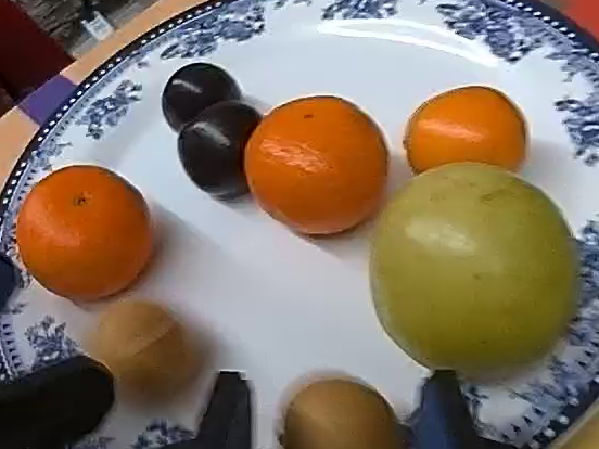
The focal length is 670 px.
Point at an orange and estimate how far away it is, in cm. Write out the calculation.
Pixel: (315, 156)
Edges: (281, 222), (356, 106)
Apparent span = √((356 − 281)² + (222 − 106)²) = 138 px
True span ≈ 3.7 cm
Distance = focal length × true span / apparent span = 670 × 3.7 / 138 = 18.0 cm
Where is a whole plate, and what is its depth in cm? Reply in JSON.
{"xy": [279, 304], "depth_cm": 18.0}
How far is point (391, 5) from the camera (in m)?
0.25
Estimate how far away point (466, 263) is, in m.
0.13
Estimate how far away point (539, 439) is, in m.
0.13
